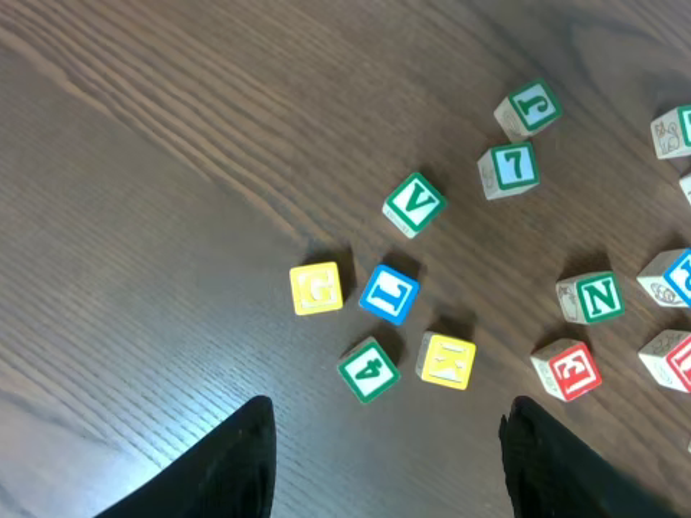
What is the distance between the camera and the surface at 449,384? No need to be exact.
0.29 metres
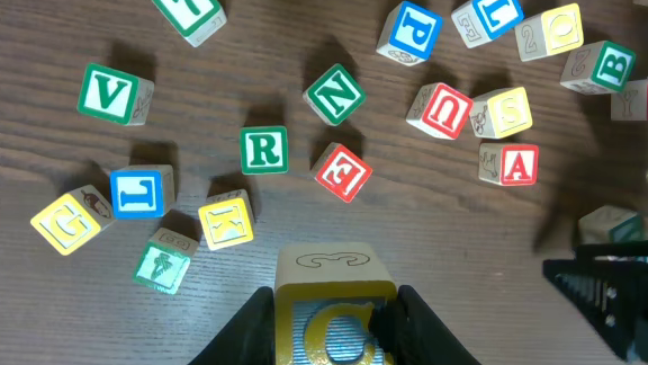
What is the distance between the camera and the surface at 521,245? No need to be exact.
0.31 metres
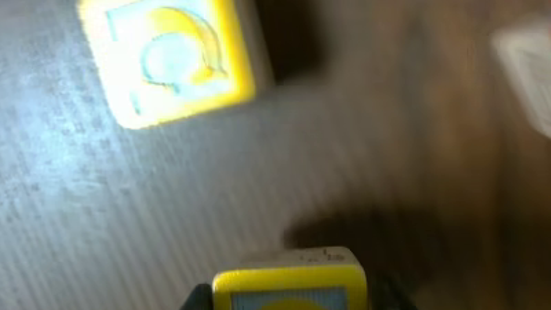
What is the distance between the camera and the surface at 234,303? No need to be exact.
0.09 metres
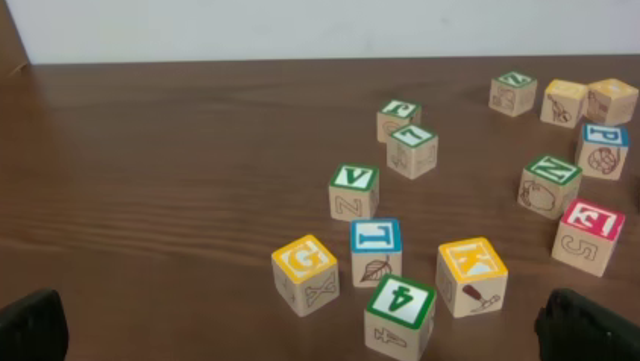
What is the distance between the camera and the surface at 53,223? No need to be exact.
0.38 metres
